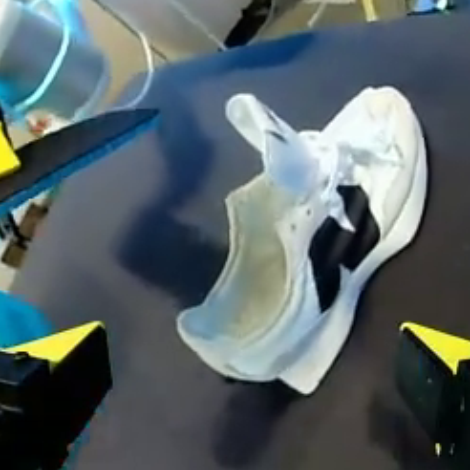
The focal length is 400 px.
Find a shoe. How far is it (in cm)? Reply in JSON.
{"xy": [331, 207], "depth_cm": 29.4}
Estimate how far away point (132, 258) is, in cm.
59.6
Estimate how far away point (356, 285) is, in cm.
31.4
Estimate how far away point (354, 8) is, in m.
1.971
